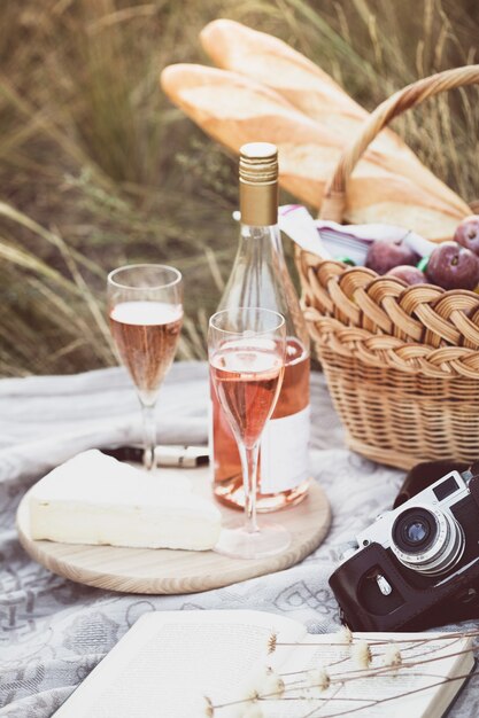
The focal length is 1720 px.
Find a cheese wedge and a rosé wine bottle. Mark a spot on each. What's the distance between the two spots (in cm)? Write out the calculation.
Cheese wedge: at (118, 507), depth ≈ 132.9 cm
Rosé wine bottle: at (279, 297), depth ≈ 143.5 cm
Gap across the image ≈ 20.9 cm
Depth gap = 143.5 − 132.9 = 10.6 cm
Total distance = √(gap across the image² + depth gap²) = √(20.9² + 10.6²) = 23.4 cm
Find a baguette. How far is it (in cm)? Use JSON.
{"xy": [303, 149], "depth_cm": 154.9}
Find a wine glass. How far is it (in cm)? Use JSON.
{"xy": [247, 411], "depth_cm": 126.2}
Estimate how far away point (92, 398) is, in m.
1.655
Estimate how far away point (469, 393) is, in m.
1.383
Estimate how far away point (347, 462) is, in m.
1.487
